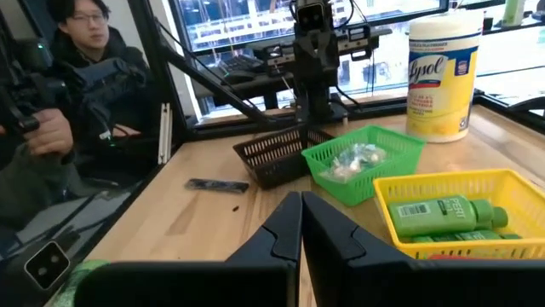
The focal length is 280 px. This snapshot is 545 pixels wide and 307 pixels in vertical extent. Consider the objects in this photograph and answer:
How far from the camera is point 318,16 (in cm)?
45.7

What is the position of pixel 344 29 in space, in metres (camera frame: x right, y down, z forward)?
(0.109, -0.204, 0.452)

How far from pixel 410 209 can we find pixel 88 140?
80.5 cm

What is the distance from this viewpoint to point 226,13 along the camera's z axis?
3.13 metres

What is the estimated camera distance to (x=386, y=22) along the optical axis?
3.13 metres

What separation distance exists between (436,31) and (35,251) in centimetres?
61.7

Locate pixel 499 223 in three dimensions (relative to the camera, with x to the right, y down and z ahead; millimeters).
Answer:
(234, 74, 290)

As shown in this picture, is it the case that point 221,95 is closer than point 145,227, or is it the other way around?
point 145,227

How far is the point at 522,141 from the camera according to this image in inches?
18.09

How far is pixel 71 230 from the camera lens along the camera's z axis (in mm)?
373

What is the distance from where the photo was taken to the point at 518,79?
3045mm

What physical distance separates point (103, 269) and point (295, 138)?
521 millimetres

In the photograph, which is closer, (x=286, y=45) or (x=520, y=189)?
(x=520, y=189)

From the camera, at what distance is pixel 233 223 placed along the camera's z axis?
1.288ft

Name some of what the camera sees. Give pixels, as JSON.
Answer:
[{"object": "seated person", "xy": [88, 26]}]

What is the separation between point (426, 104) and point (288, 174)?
0.27 m

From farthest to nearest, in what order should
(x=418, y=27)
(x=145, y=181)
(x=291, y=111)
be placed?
1. (x=291, y=111)
2. (x=145, y=181)
3. (x=418, y=27)

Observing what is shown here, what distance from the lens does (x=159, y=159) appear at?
2.054 ft
